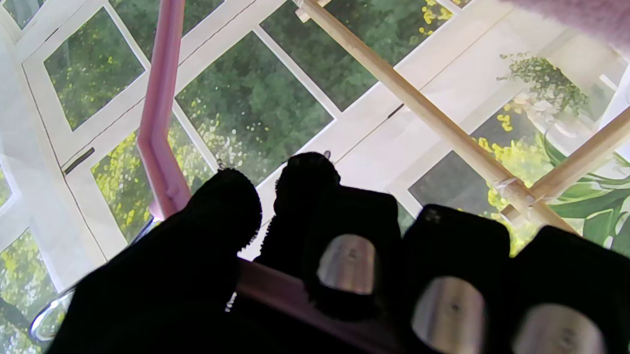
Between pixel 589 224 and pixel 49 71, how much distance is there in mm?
888

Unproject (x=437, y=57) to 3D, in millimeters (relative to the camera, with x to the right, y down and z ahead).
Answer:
(168, -166, 458)

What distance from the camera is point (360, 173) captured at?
0.468 metres

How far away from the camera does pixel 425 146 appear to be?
465mm

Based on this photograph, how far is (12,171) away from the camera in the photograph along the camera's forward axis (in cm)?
56.7

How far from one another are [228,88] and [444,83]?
0.318 metres

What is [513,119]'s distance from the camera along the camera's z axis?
1.383 feet

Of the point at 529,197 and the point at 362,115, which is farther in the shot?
the point at 362,115

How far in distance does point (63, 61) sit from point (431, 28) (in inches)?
25.67

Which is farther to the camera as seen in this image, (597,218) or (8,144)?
(8,144)

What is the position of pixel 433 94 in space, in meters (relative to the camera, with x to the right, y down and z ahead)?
(0.161, -0.113, 0.455)

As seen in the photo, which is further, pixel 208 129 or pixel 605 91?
pixel 208 129

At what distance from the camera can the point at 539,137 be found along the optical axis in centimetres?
41.1

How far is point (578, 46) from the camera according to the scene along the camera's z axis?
0.411m

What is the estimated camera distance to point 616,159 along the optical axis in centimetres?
38.4

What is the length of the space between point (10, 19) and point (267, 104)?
0.613 m

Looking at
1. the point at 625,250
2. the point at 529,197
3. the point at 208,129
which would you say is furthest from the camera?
the point at 208,129

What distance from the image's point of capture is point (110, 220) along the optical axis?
514 mm

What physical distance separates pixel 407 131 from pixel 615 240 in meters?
0.270

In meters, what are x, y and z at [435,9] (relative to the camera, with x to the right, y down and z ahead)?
(0.168, -0.235, 0.465)

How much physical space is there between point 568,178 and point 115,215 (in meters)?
0.569

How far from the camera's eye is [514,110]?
42.3 cm

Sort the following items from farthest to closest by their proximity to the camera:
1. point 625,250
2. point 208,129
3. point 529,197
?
point 208,129 > point 625,250 > point 529,197
